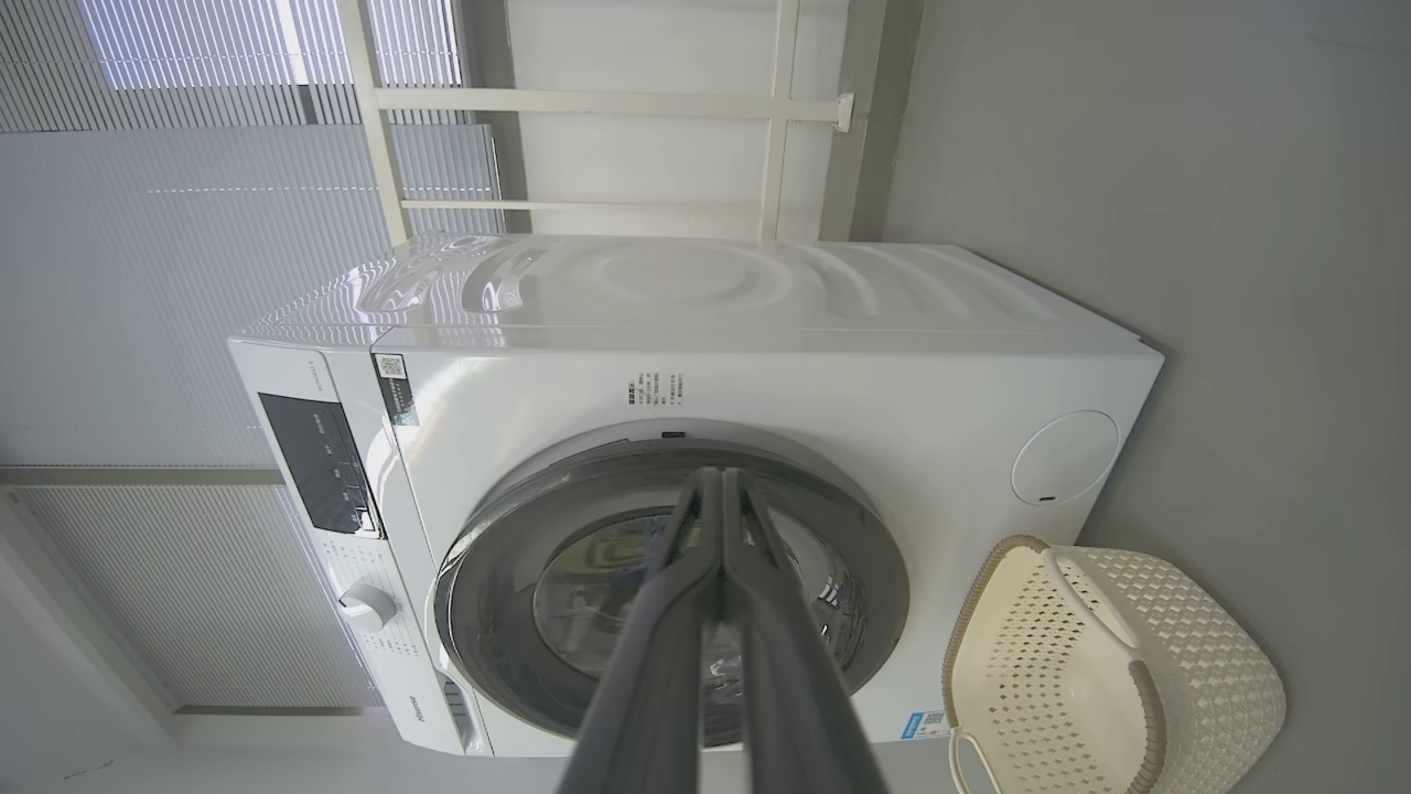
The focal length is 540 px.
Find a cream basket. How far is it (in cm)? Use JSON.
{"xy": [1102, 674], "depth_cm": 55.6}
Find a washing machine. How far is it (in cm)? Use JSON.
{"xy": [772, 353], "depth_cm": 42.7}
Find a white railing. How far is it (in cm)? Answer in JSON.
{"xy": [606, 105], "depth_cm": 105.3}
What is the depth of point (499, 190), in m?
1.155
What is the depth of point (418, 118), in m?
1.080
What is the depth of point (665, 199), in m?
1.180
